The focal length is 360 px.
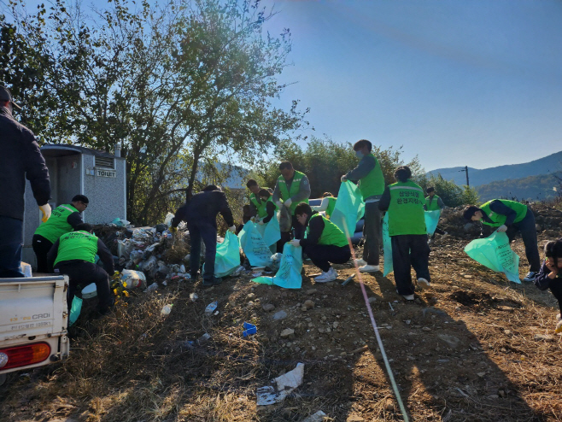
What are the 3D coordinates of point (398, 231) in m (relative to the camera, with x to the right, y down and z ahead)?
(1.26, 0.22, 3.89)

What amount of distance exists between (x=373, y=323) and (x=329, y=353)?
1.97ft

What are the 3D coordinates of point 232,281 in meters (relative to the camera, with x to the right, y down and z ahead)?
(-0.65, 0.96, 4.89)

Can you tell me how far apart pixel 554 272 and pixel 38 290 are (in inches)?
151

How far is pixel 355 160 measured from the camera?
1695 cm

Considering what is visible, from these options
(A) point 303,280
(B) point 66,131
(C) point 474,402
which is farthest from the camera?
(B) point 66,131

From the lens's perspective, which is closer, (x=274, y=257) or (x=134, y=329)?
(x=134, y=329)

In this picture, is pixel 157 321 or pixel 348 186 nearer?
pixel 157 321

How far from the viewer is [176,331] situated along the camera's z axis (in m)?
3.70

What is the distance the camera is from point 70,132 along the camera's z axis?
28.1 feet

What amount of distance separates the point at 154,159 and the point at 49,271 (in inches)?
238

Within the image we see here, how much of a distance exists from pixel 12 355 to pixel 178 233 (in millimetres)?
4041

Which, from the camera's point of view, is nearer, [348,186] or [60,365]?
[60,365]

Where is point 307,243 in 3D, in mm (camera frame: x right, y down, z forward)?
(329, 391, 4410)

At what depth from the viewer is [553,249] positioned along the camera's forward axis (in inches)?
113

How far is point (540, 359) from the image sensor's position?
107 inches

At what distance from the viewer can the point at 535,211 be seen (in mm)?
10406

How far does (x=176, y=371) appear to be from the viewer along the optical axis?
10.1ft

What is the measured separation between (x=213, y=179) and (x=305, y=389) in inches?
356

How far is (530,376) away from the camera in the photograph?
248 centimetres

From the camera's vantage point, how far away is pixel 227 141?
10320 millimetres

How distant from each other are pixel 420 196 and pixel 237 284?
2516 millimetres

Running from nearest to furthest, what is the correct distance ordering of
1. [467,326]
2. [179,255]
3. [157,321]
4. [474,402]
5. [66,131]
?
1. [474,402]
2. [467,326]
3. [157,321]
4. [179,255]
5. [66,131]
